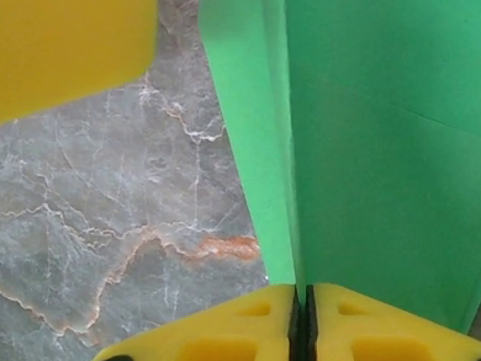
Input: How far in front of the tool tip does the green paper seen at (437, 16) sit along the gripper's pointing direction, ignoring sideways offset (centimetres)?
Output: 2.5 cm in the pointing direction.
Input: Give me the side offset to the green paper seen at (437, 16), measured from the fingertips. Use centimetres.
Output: Probably 2.5 cm right.
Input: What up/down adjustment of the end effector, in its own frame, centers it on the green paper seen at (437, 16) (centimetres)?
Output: Shift 5.0 cm up to line up.
